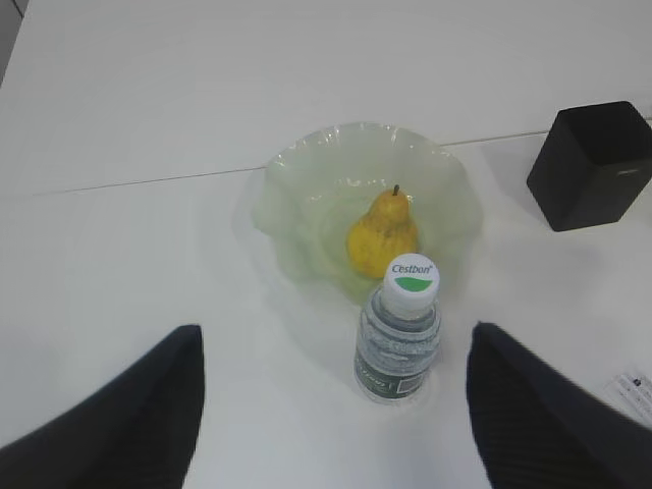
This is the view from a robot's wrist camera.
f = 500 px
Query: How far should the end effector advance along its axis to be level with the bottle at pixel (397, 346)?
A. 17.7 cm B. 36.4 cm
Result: A
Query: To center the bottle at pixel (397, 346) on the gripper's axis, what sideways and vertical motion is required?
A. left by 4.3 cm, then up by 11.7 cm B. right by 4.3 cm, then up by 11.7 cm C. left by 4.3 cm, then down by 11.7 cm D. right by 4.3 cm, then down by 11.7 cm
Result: D
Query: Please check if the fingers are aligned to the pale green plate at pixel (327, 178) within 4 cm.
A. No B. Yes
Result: A
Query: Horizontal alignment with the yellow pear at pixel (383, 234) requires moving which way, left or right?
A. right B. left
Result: A
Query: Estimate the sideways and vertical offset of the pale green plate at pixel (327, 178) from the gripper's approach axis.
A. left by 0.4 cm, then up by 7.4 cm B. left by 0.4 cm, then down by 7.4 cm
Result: B
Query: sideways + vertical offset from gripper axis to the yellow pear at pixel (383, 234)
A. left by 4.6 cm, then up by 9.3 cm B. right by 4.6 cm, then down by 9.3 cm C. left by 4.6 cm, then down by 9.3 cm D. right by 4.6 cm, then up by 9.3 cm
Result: B
